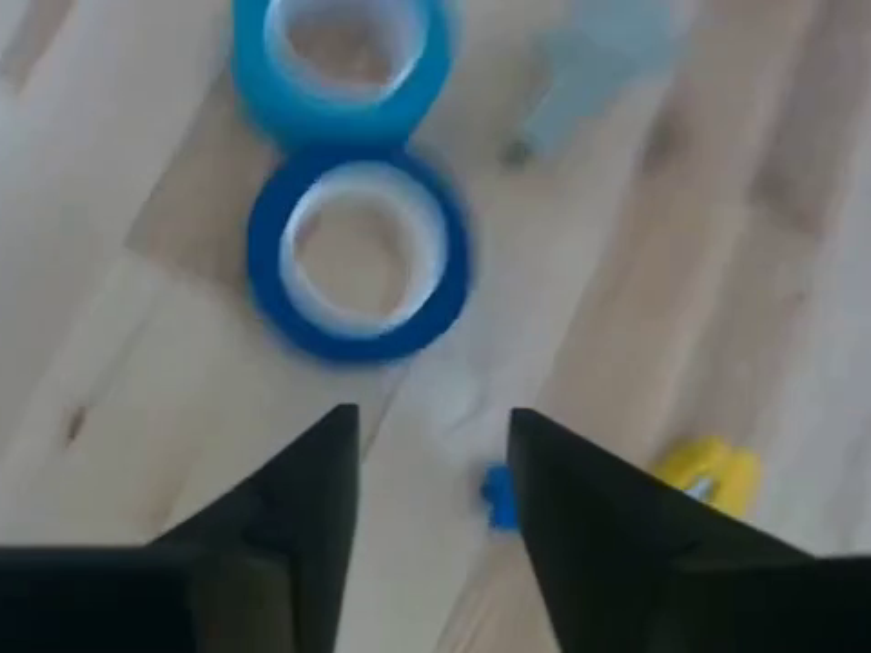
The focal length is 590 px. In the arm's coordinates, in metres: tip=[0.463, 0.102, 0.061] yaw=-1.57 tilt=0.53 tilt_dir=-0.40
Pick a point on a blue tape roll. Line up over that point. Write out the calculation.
Blue tape roll: at (325, 338)
Spot straight below the gripper: (361, 418)
Offset right in the image ≈ -0.014 m
Offset up in the image ≈ 0.021 m
Image right, in the arm's axes = (cos(yaw), sin(yaw)) = (cos(-1.57), sin(-1.57)) = (0.001, -1.000)
Image up, in the arm's axes = (-sin(yaw), cos(yaw)) = (1.000, 0.001)
Move = offset right × image right + offset up × image up = -0.014 × (0.001, -1.000) + 0.021 × (1.000, 0.001) = (0.021, 0.014) m
New position = tip + move = (0.463, 0.102) + (0.021, 0.014) = (0.484, 0.116) m
Length of the move = √(0.021² + 0.014²) = 0.025 m
Lined up before the move (within 0.02 m)? 0.025 ≥ 0.02, so no
